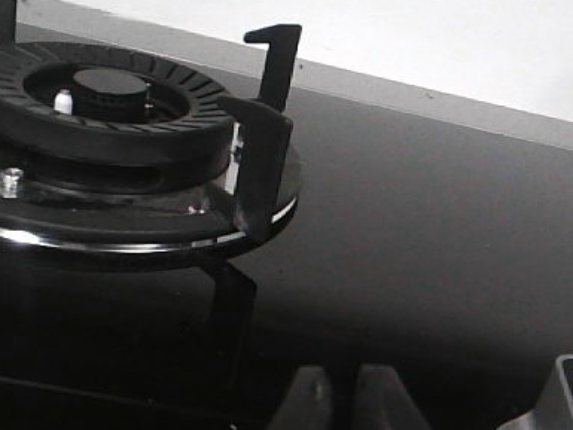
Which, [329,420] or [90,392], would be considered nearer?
[329,420]

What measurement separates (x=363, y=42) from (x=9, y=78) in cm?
33.0

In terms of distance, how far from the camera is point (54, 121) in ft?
0.931

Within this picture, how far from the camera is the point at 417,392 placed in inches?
9.23

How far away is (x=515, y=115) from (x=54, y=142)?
0.404 m

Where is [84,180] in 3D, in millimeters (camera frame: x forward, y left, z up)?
(290, 77, 13)

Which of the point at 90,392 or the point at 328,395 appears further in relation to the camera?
the point at 90,392

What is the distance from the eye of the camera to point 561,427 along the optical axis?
17.6 cm

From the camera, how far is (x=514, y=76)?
58.6 cm

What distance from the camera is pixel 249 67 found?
0.537 metres

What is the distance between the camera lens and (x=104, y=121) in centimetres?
31.5

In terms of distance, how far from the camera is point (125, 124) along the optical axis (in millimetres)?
297

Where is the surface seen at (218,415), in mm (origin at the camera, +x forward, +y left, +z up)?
(211, 19, -57)

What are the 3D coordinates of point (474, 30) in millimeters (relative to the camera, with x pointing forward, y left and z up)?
(572, -149, 146)

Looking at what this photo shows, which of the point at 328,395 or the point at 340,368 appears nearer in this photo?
the point at 328,395

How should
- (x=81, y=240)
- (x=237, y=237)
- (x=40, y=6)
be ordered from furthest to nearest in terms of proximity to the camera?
(x=40, y=6) > (x=237, y=237) > (x=81, y=240)

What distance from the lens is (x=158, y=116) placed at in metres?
0.343

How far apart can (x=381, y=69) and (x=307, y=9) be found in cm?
7.6

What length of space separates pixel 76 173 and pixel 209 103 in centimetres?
7.8

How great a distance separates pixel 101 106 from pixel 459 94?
14.21 inches

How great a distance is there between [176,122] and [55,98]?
0.194 feet

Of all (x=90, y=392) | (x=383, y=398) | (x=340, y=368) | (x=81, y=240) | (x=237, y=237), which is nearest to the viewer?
(x=383, y=398)

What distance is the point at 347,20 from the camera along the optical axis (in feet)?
1.890
